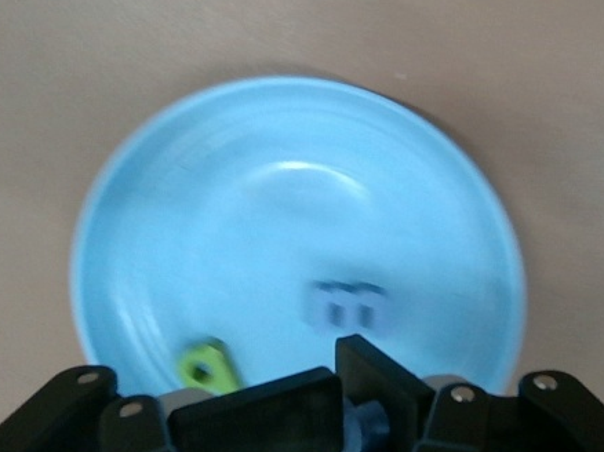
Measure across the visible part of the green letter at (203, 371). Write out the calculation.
True size ≈ 2.5 cm
Opposite edges: (183, 380), (230, 360)
Size in pixels = √((230 − 183)² + (380 − 360)²) = 51 px
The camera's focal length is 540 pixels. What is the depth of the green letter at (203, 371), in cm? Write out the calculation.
Depth = focal length × true size / size in pixels = 540 × 2.5 / 51 = 26.5 cm
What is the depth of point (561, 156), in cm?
24.6
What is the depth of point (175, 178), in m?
0.239
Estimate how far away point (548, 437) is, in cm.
9.9
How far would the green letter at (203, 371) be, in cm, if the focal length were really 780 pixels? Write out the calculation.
Depth = focal length × true size / size in pixels = 780 × 2.5 / 51 = 38.2 cm
